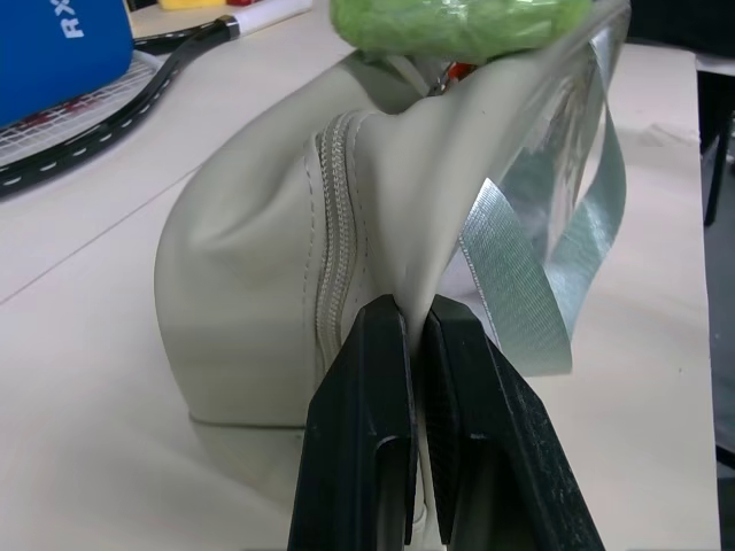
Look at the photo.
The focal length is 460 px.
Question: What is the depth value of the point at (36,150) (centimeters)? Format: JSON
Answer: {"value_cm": 36.4}

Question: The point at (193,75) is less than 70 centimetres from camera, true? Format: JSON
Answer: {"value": true}

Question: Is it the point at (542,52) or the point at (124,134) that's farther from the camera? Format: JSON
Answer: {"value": "point at (124,134)"}

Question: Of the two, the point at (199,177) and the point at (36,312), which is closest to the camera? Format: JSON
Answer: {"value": "point at (199,177)"}

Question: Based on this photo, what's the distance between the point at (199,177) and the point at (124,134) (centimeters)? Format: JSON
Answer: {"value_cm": 34.1}

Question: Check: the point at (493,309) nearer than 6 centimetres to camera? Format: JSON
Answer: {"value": false}

